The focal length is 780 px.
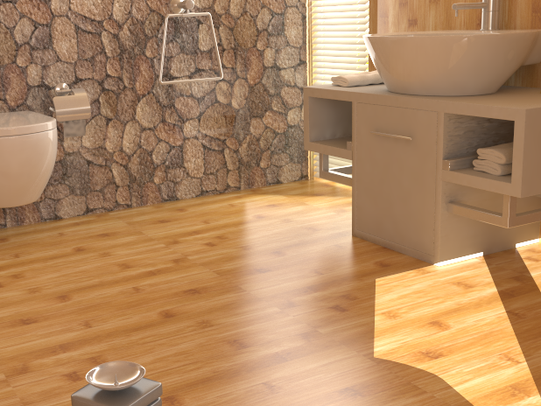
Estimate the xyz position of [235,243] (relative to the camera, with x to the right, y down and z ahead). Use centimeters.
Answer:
(-14, 16, 305)

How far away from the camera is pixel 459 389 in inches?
72.8

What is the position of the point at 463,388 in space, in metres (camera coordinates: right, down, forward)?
(0.45, 0.44, 1.86)

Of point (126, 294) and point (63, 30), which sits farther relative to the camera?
point (63, 30)

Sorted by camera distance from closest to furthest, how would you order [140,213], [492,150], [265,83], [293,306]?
1. [293,306]
2. [492,150]
3. [140,213]
4. [265,83]

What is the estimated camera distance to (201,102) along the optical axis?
147 inches

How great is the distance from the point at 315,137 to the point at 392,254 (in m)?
0.68

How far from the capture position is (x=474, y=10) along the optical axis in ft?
10.1

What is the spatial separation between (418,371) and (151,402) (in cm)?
118

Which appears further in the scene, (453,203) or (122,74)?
(122,74)

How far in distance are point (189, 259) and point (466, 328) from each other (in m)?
1.08

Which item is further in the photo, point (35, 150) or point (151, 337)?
point (35, 150)

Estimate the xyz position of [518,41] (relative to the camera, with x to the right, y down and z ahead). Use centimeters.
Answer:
(81, -53, 262)

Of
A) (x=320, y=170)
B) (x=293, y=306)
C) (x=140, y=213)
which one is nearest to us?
(x=293, y=306)

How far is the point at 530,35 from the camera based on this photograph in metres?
2.65

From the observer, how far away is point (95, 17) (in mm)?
3381

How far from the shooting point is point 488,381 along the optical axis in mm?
1886

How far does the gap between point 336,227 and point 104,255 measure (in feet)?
3.16

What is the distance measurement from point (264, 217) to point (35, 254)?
1015 millimetres

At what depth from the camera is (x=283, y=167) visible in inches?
160

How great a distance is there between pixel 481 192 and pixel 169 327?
48.1 inches

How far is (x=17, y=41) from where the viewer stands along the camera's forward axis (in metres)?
3.22

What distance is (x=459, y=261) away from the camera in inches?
109
